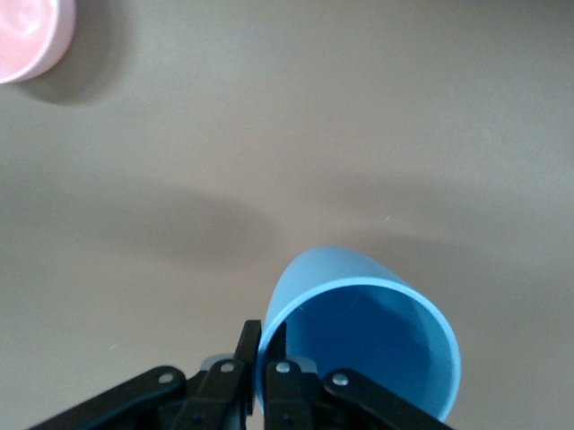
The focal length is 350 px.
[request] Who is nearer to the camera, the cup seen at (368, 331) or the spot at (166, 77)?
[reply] the cup seen at (368, 331)
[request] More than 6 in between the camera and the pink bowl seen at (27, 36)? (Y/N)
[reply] Y
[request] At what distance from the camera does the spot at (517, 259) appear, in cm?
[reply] 34.8 cm
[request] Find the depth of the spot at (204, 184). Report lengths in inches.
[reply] 13.2 in
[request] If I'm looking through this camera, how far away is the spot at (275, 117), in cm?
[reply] 31.8 cm
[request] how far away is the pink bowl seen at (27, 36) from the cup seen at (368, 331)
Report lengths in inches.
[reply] 14.1 in
